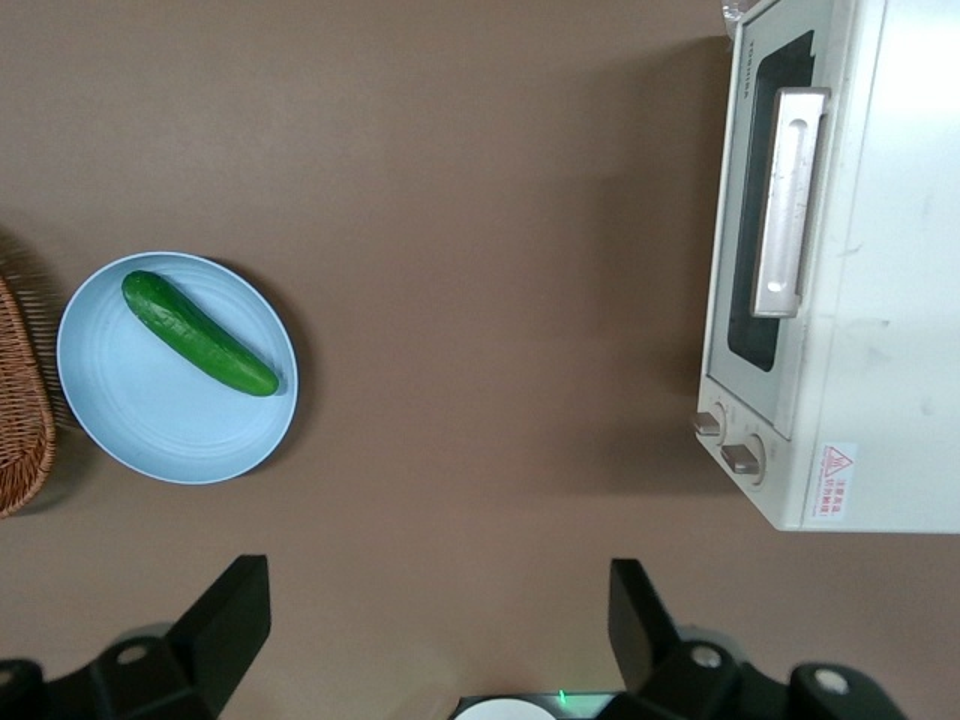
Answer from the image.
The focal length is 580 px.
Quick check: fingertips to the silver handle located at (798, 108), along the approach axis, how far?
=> 7.8 inches
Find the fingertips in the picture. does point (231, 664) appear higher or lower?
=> lower
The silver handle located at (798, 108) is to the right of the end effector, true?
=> yep
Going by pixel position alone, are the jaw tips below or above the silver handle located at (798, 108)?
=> below
